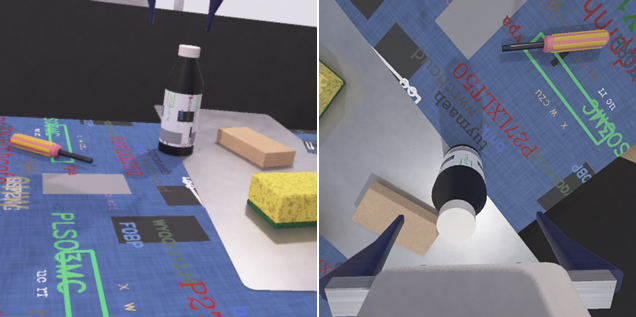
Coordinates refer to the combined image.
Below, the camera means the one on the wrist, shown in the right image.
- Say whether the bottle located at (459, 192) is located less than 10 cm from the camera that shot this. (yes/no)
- no
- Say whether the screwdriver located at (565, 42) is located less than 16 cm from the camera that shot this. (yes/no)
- no
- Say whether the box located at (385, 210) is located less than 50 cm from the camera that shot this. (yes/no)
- yes
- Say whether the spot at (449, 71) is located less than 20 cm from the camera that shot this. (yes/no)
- no
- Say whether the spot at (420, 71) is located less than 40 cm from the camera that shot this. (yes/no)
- yes
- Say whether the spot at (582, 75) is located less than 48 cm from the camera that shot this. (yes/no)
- yes
